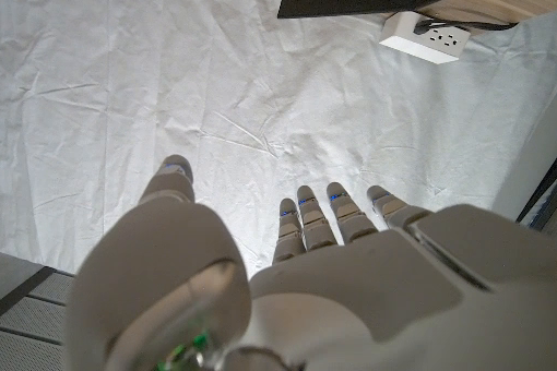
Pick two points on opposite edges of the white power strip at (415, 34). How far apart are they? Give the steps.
Physical span ≈ 15.2 cm
Opposite edges: (384, 24), (461, 50)
Span in pixels = √((461 - 384)² + (50 - 24)²) = 81 px
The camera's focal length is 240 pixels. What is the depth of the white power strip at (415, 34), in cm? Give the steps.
Distance from the camera = focal length · physical span / span in pixels = 240 · 15.2 / 81 = 45.0 cm
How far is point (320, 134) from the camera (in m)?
0.586
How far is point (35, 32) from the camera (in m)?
0.538
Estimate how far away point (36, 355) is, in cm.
115.6
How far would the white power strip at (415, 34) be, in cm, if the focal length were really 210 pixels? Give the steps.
Distance from the camera = focal length · physical span / span in pixels = 210 · 15.2 / 81 = 39.4 cm
